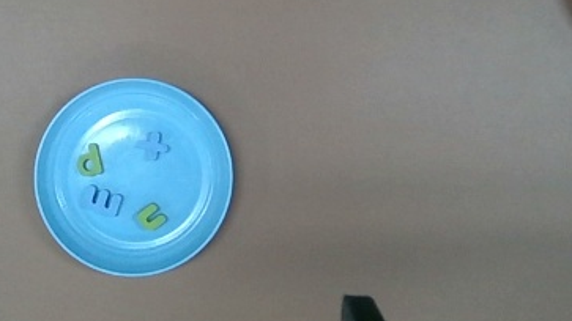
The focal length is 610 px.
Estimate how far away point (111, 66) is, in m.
0.643
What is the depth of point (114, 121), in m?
0.635
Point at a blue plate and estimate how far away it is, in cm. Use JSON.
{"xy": [133, 156], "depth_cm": 63.5}
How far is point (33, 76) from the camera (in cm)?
63.8
